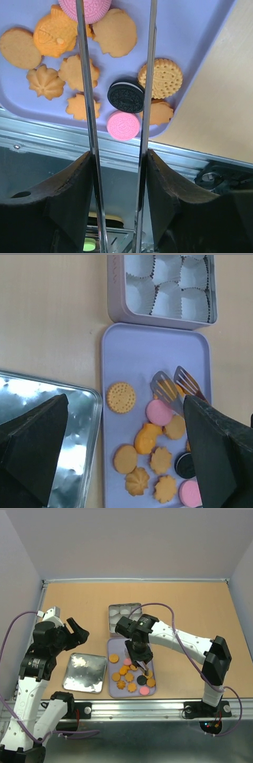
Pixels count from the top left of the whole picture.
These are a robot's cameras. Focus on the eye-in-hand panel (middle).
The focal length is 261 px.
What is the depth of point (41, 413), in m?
0.11
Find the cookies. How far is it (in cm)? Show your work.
Pixel: (160, 460)
Opposite edges: (159, 475), (161, 448)
Apparent size = √((161 - 159)² + (475 - 448)²) = 27 px
Physical size ≈ 4.3 cm
Depth = focal length × physical size / apparent size = 261 × 4.3 / 27 = 41.6 cm
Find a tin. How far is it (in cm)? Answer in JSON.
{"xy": [117, 274], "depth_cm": 38.7}
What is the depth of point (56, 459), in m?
0.13
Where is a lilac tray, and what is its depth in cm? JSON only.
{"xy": [127, 354], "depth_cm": 42.4}
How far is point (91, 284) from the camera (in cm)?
40.3
